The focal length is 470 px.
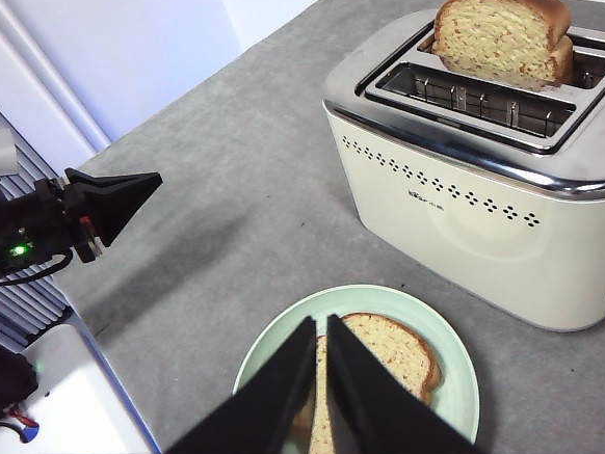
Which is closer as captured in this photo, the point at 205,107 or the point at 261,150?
the point at 261,150

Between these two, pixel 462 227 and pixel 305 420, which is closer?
pixel 305 420

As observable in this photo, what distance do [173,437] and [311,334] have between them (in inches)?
14.69

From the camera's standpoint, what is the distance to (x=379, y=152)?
0.352 m

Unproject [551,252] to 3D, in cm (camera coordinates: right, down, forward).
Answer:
(15.8, 1.7, 29.5)

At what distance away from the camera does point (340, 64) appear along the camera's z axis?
1.289 ft

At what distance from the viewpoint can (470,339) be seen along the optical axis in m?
0.398

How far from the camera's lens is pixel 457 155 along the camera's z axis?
0.954ft

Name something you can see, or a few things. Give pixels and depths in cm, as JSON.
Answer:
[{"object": "bread", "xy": [389, 348], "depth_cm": 39.3}]

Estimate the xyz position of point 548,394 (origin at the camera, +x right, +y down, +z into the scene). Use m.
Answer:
(0.186, 0.127, 0.353)

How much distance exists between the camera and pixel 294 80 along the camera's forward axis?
75.1 centimetres

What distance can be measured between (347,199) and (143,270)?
0.849 ft

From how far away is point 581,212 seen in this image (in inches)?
10.15

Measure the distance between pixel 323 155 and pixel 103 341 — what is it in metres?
0.338

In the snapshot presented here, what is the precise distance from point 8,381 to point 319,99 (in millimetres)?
518

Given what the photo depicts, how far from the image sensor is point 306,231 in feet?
1.756

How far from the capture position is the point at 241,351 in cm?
46.0

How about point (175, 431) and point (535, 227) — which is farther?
point (175, 431)
